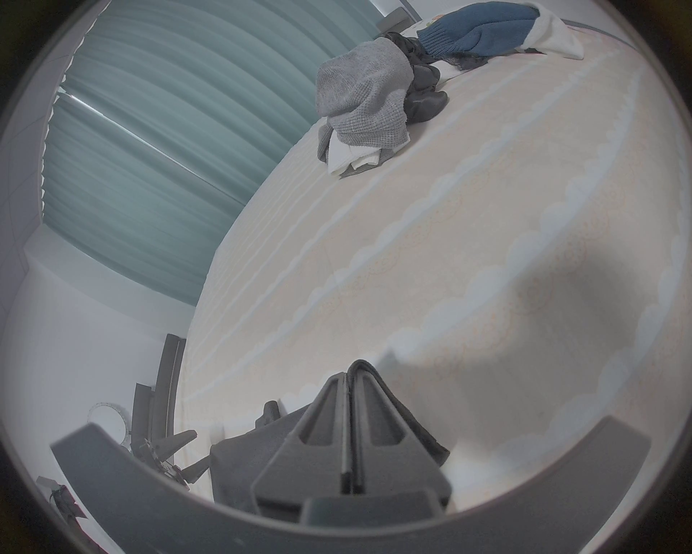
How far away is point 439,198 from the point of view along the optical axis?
0.403 feet

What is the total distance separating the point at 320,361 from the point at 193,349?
0.68 m

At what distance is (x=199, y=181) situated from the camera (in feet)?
3.58

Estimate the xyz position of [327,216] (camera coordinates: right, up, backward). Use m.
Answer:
(-0.023, 0.074, -0.223)

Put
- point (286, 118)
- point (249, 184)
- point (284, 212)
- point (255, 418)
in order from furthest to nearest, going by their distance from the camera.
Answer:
point (249, 184), point (286, 118), point (284, 212), point (255, 418)

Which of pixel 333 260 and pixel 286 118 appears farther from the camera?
pixel 286 118

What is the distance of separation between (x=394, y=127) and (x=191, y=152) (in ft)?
5.08

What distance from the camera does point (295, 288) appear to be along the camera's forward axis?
0.665 feet

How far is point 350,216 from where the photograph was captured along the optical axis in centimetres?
18.8

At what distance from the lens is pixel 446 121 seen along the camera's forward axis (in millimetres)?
151

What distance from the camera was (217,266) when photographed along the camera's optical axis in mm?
779

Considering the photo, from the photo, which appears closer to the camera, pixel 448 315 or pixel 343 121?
pixel 448 315

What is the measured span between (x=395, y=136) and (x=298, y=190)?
0.832 ft

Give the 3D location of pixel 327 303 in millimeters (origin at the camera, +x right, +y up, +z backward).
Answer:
(-16, -22, -158)

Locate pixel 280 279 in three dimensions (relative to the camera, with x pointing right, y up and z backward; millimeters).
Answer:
(-84, -3, -236)

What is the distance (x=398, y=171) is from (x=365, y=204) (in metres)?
0.05

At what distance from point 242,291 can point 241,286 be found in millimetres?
25

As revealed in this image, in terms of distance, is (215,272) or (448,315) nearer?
(448,315)

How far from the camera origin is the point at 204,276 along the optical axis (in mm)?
1761

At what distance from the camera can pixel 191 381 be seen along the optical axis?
1.384 feet

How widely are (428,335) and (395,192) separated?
0.416ft

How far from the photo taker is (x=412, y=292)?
0.11 metres

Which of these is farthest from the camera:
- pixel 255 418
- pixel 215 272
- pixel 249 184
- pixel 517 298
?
pixel 249 184
